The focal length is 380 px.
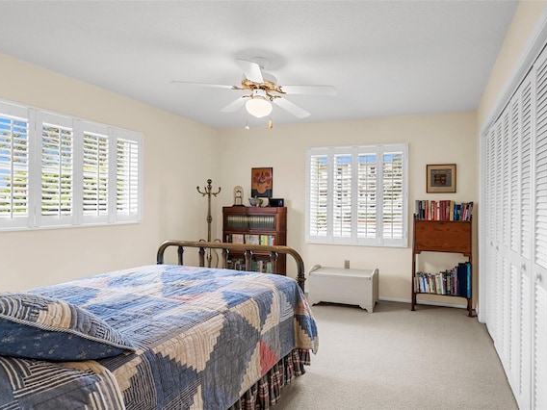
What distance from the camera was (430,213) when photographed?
15.2ft

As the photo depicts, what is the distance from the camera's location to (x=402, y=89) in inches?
152

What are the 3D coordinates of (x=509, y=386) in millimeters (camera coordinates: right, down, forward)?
(1666, 1279, 2636)

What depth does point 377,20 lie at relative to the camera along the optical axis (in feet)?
8.00

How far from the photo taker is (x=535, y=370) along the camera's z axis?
6.33ft

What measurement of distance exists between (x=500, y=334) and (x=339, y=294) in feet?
6.46

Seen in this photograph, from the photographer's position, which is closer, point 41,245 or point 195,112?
point 41,245

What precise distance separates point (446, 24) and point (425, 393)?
8.19 feet

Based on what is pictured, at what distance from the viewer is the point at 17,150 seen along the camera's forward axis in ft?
10.5

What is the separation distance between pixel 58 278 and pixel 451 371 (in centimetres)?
350

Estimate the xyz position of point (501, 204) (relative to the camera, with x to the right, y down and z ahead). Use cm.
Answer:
(184, 0, 302)

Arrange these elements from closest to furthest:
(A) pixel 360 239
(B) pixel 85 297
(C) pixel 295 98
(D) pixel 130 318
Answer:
(D) pixel 130 318 → (B) pixel 85 297 → (C) pixel 295 98 → (A) pixel 360 239

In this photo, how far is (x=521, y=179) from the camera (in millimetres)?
2239

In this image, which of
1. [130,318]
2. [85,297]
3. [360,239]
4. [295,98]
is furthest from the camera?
[360,239]

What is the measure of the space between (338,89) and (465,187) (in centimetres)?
220

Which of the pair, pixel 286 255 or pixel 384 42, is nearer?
pixel 384 42

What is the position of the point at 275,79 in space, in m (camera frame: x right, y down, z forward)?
(0.02, -1.12, 3.38)

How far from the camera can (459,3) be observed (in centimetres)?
222

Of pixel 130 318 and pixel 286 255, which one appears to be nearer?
pixel 130 318

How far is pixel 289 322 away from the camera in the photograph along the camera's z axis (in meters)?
2.57

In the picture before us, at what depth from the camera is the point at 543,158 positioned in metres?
1.79

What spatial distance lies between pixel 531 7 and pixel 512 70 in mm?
464

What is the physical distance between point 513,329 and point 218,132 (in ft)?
15.8
